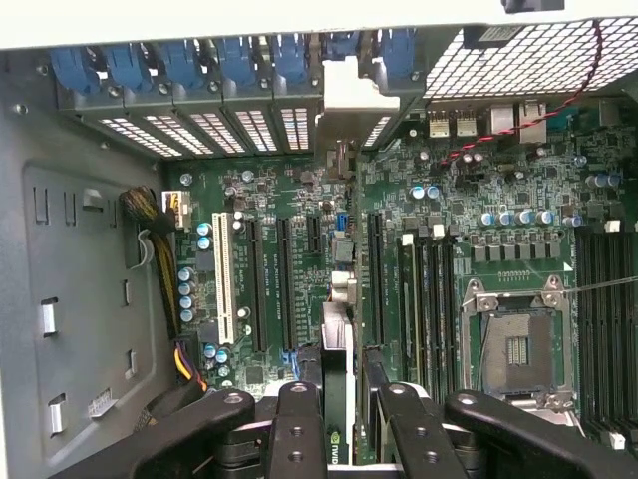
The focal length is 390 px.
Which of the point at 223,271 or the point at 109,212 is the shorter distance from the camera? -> point at 109,212
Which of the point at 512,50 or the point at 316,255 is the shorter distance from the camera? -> point at 512,50
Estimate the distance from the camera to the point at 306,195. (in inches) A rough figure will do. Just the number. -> 11
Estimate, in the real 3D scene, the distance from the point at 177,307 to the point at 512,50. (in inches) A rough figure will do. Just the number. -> 9
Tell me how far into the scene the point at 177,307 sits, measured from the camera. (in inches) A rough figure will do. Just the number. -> 10
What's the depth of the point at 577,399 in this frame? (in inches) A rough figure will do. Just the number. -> 11
